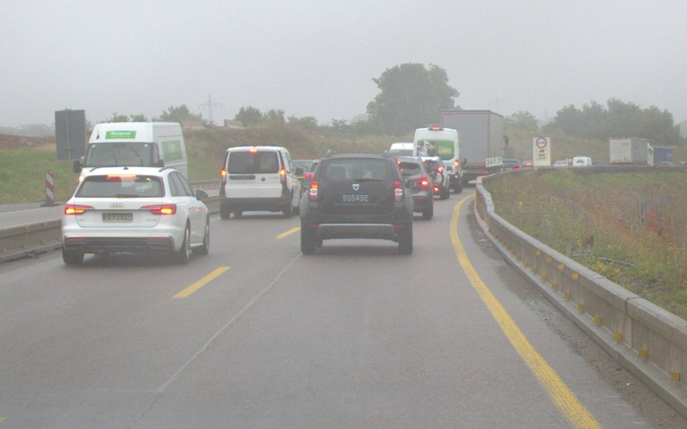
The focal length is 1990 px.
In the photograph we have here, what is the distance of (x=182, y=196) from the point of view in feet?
91.9

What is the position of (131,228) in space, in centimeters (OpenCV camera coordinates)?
(-293, 19, 2758)

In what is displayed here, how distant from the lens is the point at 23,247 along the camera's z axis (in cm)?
2978

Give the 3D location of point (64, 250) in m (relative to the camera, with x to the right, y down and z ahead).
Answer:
(-4.55, 0.58, 32.65)

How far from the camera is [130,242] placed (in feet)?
90.7

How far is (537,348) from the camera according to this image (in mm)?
16089

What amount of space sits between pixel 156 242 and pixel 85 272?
3.57ft

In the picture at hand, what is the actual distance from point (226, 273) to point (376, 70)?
588cm

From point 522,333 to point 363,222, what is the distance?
13436 mm

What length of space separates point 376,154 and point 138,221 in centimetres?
487

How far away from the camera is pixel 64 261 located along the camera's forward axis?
1095 inches

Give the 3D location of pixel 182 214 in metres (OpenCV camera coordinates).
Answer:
(-2.23, 0.01, 27.76)

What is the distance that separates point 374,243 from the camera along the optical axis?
31.0 metres

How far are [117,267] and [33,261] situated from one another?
115 cm

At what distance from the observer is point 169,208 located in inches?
1091

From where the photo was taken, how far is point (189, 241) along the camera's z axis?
27.8 meters

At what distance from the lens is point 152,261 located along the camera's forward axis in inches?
1090
